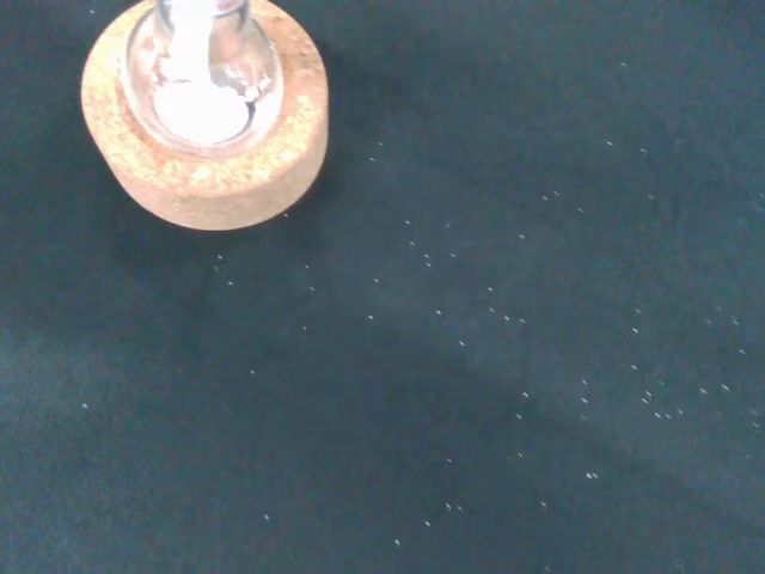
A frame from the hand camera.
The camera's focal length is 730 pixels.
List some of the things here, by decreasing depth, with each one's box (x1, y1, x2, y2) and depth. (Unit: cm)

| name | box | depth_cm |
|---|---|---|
| round cork stand | [81, 0, 329, 231] | 22.9 |
| clear glass flask | [122, 0, 283, 158] | 22.0 |

